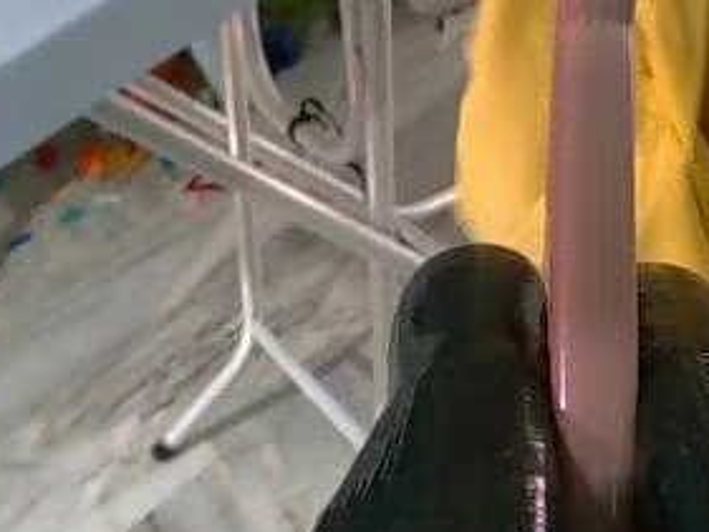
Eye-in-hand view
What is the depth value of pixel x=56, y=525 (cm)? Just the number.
145.7
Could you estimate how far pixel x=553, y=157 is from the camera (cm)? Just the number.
8.5
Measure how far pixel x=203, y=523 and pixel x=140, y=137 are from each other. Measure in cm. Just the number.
69.8
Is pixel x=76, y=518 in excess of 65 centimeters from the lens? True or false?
True.
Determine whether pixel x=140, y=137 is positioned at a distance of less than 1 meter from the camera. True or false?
True.
